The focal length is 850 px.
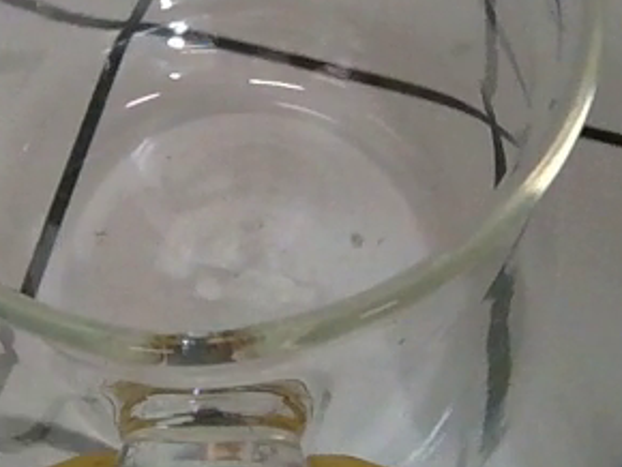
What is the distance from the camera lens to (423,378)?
18.6 cm

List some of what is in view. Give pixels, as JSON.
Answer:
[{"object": "clear glass pitcher", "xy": [209, 97]}]

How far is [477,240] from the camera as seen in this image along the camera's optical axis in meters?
0.20

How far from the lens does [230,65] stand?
21.0 cm

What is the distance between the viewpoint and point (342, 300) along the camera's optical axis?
0.19 meters

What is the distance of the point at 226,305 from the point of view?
186 mm

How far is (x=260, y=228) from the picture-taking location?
0.19 meters

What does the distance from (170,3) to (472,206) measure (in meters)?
0.09

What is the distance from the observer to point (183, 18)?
0.696 ft

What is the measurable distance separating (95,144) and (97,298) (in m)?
0.04

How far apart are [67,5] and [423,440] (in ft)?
0.43

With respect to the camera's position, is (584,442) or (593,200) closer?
(584,442)

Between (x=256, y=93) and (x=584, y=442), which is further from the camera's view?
(x=256, y=93)

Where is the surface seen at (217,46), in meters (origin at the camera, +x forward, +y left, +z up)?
(0.211, 0.024, 0.047)

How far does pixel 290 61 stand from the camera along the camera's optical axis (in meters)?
0.21

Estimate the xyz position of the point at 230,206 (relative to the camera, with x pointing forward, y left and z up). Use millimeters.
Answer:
(195, 19, 6)

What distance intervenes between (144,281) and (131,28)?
0.07 m
